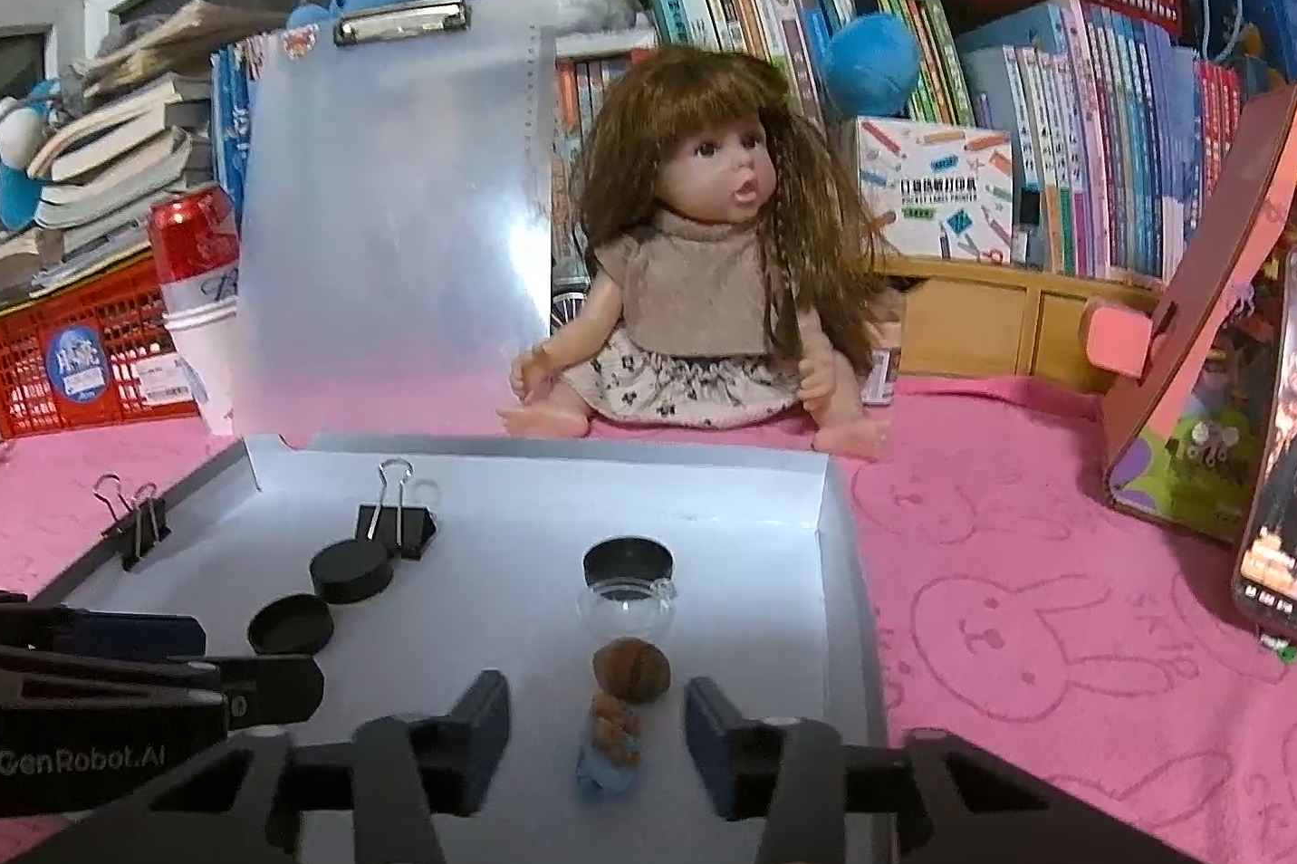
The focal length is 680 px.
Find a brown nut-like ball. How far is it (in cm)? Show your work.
Location: (634, 669)
Edges: (593, 670), (670, 670)
Apparent size = 670 - 593 = 77 px
Real size ≈ 2.3 cm
Depth = focal length * real size / apparent size = 680 * 2.3 / 77 = 20.3 cm
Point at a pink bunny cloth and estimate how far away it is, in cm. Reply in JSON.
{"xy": [1052, 628], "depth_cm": 21.2}
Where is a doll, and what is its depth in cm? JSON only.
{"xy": [725, 224], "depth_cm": 33.9}
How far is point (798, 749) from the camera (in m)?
0.08
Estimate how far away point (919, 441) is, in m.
0.35
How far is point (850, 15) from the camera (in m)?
0.37
